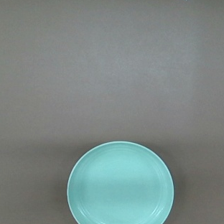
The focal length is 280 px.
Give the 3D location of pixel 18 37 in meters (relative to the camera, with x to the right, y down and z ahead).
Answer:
(-0.171, -0.135, 0.522)

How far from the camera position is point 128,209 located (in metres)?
0.524

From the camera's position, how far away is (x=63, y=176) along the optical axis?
530mm

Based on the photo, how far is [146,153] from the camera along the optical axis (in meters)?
0.512

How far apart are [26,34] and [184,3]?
28.9 centimetres

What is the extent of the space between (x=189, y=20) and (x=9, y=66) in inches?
13.42

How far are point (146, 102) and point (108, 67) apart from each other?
0.310ft

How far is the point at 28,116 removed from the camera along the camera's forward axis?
20.79 inches

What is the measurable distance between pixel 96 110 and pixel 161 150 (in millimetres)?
145

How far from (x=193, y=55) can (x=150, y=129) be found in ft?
0.515

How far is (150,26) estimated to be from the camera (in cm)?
51.6

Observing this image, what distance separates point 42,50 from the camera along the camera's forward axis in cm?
52.2

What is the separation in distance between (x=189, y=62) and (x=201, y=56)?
24mm

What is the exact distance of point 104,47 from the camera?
0.520 metres

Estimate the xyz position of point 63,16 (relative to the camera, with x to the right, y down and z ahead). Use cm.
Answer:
(-8.7, -17.0, 51.9)

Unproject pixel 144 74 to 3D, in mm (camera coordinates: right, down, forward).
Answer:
(60, -68, 520)

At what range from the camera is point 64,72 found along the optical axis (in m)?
0.523

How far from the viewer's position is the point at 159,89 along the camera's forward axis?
52.0 centimetres
